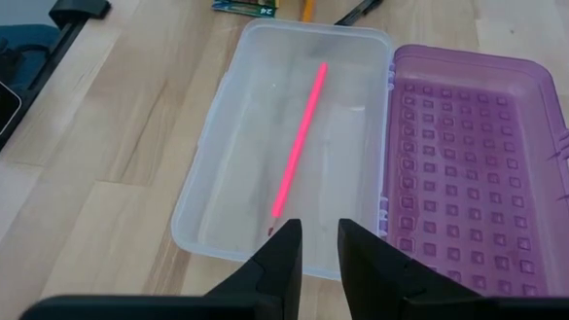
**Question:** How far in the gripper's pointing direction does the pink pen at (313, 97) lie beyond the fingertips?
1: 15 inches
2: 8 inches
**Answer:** 2: 8 inches

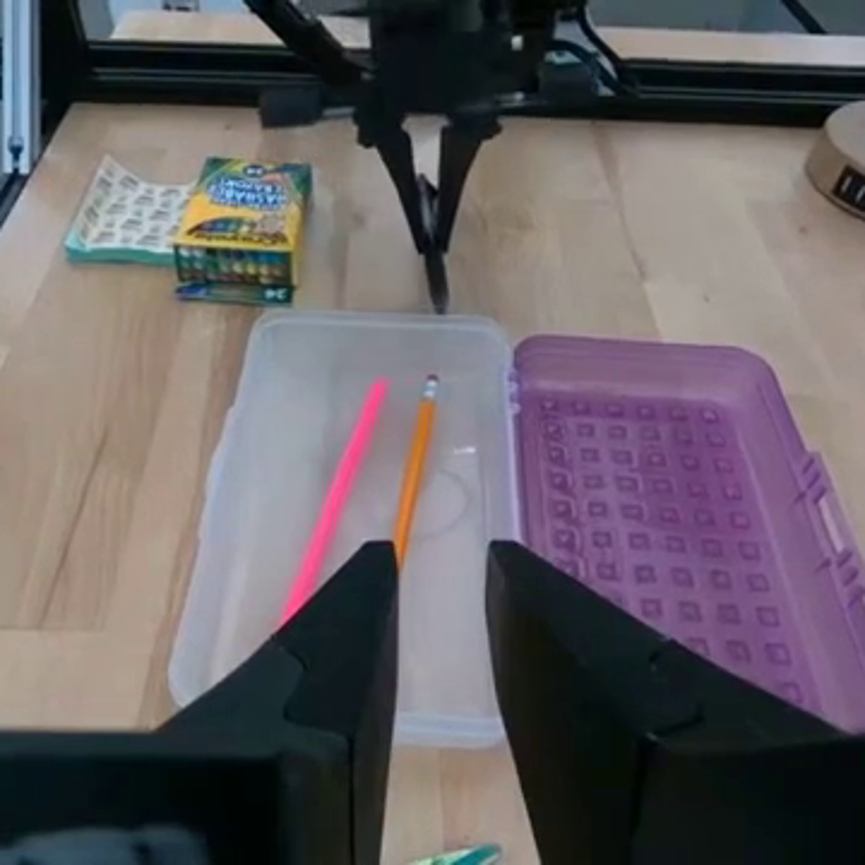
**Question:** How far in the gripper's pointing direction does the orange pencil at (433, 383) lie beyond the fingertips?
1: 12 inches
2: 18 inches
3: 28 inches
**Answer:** 1: 12 inches

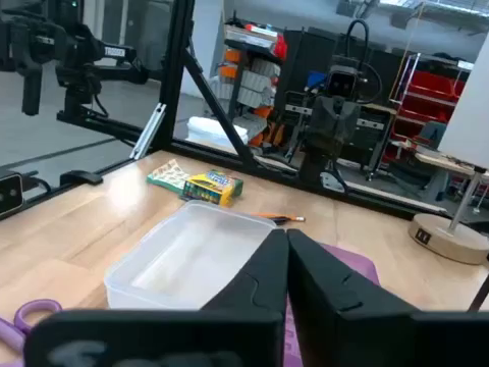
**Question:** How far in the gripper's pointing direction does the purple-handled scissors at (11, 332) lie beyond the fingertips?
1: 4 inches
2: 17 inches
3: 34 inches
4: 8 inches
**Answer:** 1: 4 inches

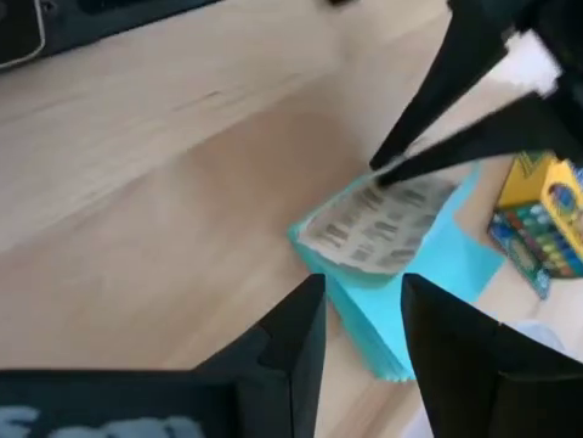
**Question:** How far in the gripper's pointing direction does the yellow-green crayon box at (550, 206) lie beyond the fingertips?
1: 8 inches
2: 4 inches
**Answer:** 2: 4 inches

